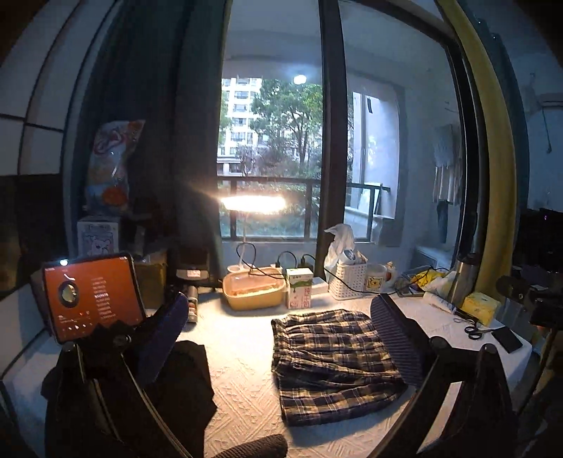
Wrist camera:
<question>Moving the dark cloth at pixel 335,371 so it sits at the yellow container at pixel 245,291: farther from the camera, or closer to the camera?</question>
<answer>Farther</answer>
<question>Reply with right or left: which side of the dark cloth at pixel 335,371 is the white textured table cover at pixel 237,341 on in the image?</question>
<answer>Left</answer>
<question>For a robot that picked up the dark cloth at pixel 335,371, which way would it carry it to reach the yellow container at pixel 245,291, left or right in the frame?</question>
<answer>Left</answer>
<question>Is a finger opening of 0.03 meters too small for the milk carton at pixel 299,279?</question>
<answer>Yes</answer>
